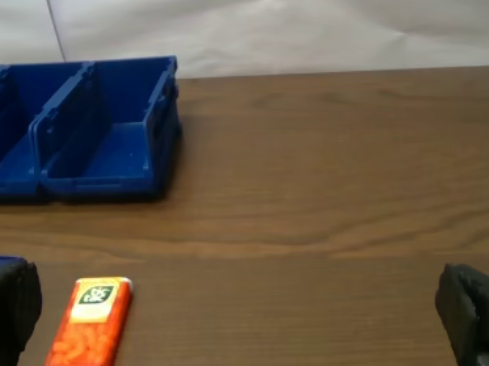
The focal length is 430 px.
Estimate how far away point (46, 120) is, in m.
0.365
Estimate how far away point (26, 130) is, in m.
0.498
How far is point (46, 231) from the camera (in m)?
0.359
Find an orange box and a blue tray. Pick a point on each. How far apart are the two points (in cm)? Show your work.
Orange box: at (85, 341), depth ≈ 25.1 cm
Blue tray: at (57, 129), depth ≈ 37.8 cm
Difference in the image plane ≈ 14.5 cm
Depth difference = 37.8 - 25.1 = 12.7 cm
Distance = sqrt(difference in the image plane^2 + depth difference^2) = sqrt(14.5^2 + 12.7^2) = 19.3 cm
